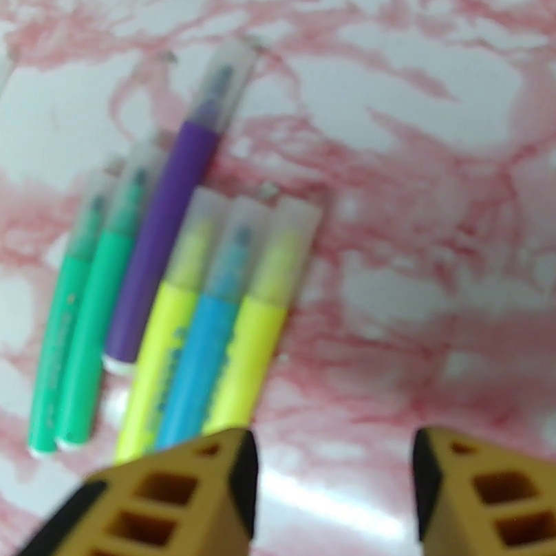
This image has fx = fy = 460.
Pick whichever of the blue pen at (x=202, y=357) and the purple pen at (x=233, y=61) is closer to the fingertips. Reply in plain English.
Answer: It's the blue pen that's closer.
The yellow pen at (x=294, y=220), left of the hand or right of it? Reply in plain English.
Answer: left
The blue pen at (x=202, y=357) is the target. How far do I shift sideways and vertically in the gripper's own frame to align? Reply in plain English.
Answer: It's 4.7 cm left and 2.2 cm down in the gripper's frame.
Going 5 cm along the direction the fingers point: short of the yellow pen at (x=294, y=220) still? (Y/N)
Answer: Y.
